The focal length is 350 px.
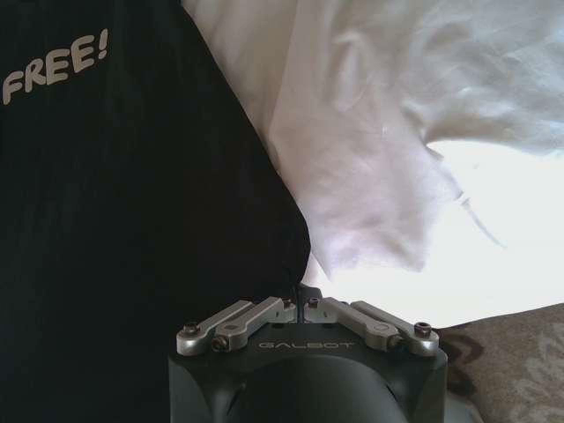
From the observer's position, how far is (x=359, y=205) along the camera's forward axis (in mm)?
261

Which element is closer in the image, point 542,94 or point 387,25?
point 542,94

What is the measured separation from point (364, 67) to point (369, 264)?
0.505 feet

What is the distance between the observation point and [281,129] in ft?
0.942

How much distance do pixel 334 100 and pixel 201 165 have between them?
0.407 feet

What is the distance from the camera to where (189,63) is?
33.8 cm

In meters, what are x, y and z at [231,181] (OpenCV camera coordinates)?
(-0.039, -0.028, 0.293)

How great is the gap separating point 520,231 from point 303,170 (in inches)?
6.37

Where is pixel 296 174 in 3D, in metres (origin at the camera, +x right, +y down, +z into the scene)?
(0.015, -0.031, 0.275)

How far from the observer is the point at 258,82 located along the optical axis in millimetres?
313

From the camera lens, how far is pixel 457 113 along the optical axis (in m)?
0.237

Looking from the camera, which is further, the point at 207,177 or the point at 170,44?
the point at 170,44

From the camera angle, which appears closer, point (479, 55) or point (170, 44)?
point (479, 55)

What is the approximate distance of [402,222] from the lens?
0.252 metres

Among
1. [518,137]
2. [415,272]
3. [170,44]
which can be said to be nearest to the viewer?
[518,137]

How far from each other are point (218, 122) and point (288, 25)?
0.358ft

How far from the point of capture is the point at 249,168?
0.294m

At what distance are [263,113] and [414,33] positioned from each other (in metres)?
0.133

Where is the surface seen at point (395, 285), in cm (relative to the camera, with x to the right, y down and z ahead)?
(9.3, 5.6, 27.2)

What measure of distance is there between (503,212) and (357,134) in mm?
115

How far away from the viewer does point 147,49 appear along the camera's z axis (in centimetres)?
35.5

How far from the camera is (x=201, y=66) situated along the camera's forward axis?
33.3cm

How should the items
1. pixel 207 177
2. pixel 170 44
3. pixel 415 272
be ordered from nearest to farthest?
pixel 415 272 → pixel 207 177 → pixel 170 44
